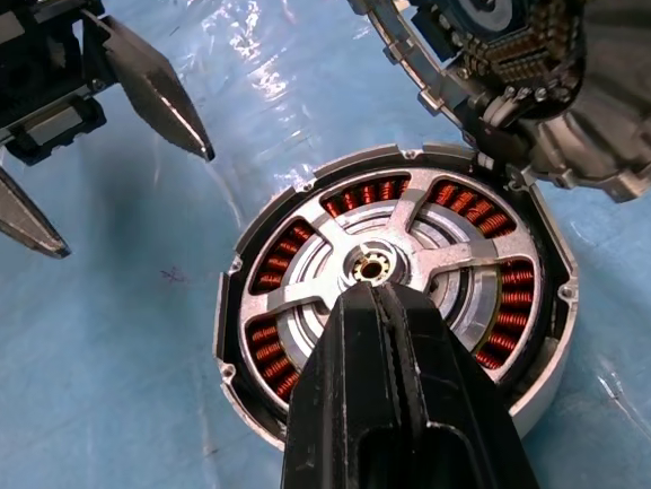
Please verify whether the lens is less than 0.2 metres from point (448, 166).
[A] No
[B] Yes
B
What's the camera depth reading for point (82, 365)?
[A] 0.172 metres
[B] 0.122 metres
A
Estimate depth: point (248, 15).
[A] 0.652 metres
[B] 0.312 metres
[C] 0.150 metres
B
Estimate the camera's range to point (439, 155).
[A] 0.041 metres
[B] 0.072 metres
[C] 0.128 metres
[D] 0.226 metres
C
